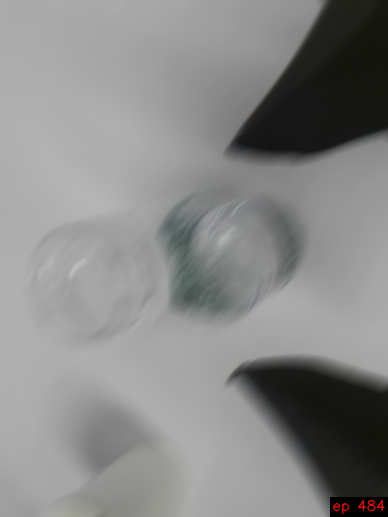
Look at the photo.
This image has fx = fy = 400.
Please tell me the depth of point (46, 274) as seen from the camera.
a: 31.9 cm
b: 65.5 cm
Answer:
a
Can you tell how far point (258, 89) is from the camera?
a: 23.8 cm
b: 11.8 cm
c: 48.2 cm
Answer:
a
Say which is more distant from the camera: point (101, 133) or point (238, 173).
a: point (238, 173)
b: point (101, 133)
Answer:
b
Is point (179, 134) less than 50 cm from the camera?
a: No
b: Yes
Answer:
b
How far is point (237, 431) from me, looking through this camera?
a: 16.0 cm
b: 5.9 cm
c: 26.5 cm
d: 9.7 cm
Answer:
c
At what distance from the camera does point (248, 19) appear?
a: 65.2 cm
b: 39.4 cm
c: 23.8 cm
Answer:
c
